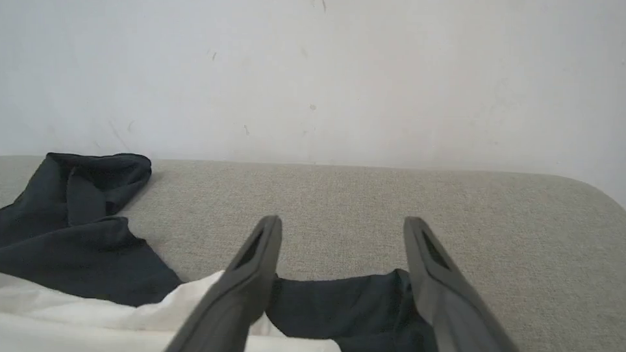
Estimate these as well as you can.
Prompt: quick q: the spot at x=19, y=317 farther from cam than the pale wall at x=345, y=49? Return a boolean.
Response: false

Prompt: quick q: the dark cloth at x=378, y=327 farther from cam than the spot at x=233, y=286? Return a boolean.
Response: true

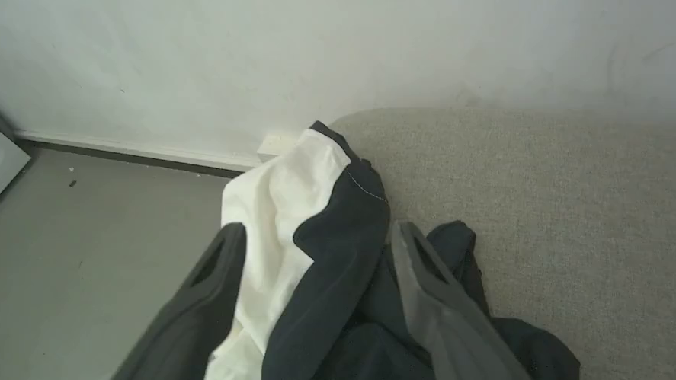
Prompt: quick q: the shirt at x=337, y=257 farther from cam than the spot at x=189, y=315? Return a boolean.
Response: true

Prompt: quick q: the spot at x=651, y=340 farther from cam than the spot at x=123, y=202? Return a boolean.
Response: false

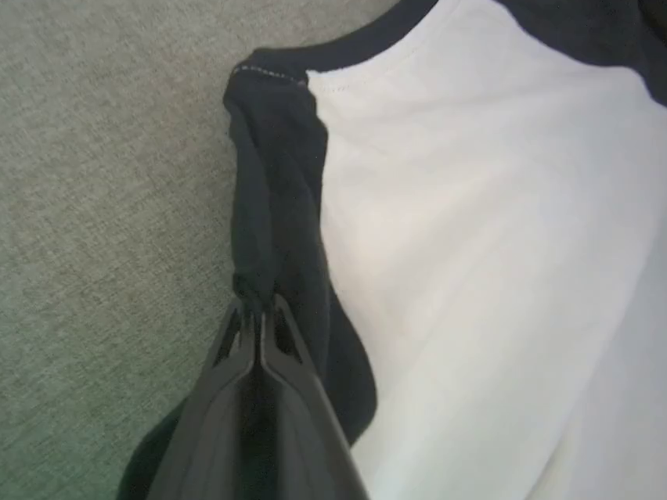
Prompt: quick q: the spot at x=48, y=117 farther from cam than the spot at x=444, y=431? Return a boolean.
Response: false

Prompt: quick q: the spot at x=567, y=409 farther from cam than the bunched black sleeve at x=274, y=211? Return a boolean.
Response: true

